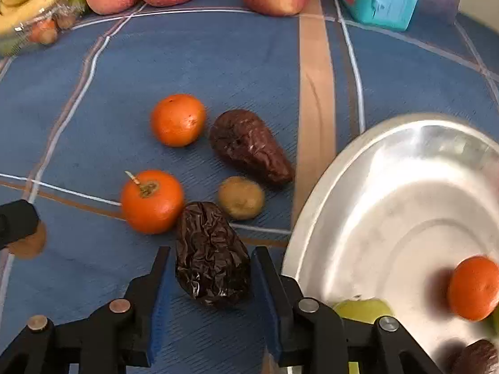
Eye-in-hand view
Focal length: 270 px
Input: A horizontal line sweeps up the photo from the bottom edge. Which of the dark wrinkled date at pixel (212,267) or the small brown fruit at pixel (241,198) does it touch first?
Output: The dark wrinkled date
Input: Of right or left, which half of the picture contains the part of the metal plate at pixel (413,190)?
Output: Right
